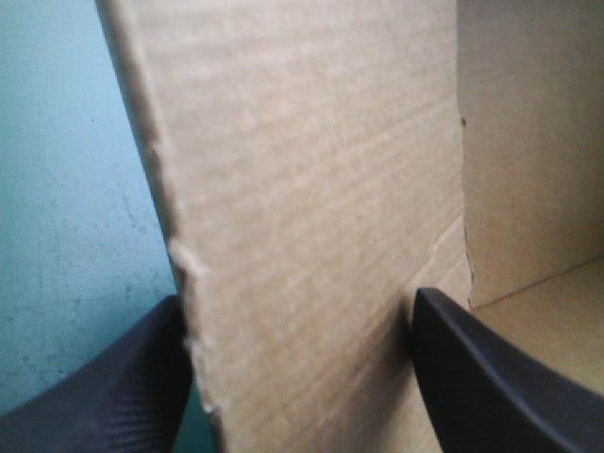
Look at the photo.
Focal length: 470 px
The point at (x=422, y=360) or the point at (x=65, y=108): which one is farther away from the camera?
Answer: the point at (x=65, y=108)
The point at (x=120, y=376) or the point at (x=31, y=386): which one is farther away from the camera?
Answer: the point at (x=31, y=386)
The point at (x=62, y=135) or the point at (x=94, y=333): which one is farther away from the camera?
Answer: the point at (x=62, y=135)
Where along the depth axis is the point at (x=92, y=315), counting from the camera? (Unit: centimetres) Roughly is fine. Spell it out.
Answer: thirty-two centimetres
